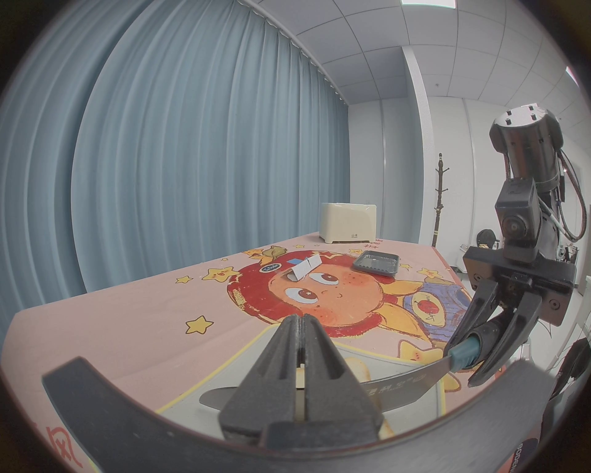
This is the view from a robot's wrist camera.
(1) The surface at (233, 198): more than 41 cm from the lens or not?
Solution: Yes
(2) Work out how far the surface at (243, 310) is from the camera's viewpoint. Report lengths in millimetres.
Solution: Approximately 212 mm
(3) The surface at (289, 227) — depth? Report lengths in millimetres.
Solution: Approximately 1414 mm
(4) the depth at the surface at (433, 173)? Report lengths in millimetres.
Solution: Approximately 1196 mm
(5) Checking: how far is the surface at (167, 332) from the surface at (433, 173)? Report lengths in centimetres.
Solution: Approximately 196.9 cm
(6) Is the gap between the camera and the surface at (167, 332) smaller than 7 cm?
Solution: No
